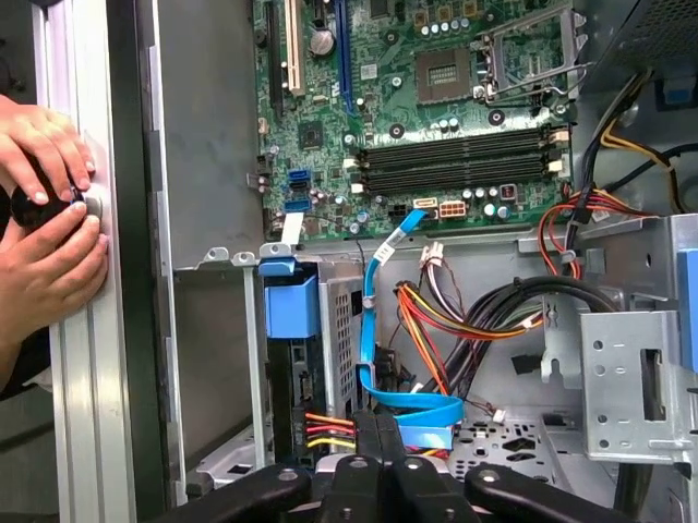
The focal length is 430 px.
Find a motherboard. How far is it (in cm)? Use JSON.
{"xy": [386, 120], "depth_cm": 34.2}
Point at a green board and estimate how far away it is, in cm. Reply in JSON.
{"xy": [388, 44], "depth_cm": 34.0}
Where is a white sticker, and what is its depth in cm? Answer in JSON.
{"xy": [295, 218], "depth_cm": 30.4}
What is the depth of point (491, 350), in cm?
33.8
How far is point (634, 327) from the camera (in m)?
0.169
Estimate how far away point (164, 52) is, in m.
0.265
